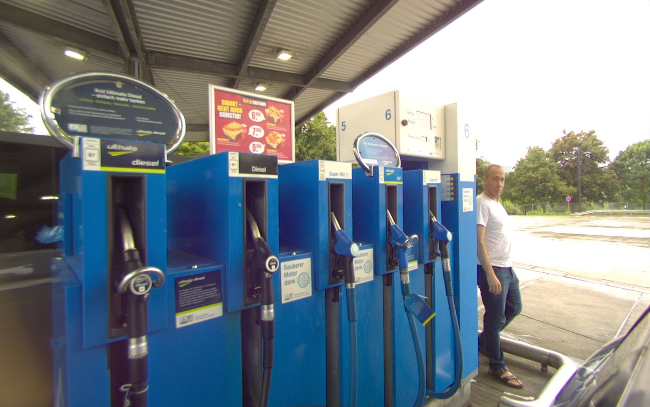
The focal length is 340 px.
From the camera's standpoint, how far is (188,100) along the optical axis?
1064 millimetres

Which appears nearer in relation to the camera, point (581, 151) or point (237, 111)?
point (237, 111)

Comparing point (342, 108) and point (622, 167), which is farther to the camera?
point (622, 167)

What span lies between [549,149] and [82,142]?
60003 millimetres

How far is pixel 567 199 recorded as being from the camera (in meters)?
49.8

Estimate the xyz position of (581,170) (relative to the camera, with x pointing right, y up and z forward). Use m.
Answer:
(38.12, 4.09, 49.20)

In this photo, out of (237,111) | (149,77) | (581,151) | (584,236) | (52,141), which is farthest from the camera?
(581,151)

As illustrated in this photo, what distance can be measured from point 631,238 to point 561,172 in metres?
43.7

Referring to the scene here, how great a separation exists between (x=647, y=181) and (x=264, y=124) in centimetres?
6718

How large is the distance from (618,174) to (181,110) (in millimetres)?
63563

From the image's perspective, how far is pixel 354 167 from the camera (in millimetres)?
1750

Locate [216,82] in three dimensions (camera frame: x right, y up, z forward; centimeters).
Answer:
(-44, 48, 143)

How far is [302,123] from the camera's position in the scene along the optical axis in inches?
65.7

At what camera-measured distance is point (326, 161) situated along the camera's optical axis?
1600 mm

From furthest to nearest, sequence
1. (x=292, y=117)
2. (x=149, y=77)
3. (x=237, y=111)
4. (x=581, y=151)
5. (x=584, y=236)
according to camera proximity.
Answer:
(x=581, y=151) > (x=584, y=236) > (x=292, y=117) > (x=237, y=111) > (x=149, y=77)

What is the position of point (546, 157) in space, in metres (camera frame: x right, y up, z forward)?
(32.82, 5.88, 48.77)

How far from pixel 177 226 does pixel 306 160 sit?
1.22m

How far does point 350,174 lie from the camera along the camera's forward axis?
5.79ft

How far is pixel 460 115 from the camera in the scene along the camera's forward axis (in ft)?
7.47

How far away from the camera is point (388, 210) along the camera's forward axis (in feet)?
6.82

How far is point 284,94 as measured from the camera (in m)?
1.42

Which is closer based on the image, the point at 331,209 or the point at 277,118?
the point at 277,118

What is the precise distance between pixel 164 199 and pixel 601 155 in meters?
62.2
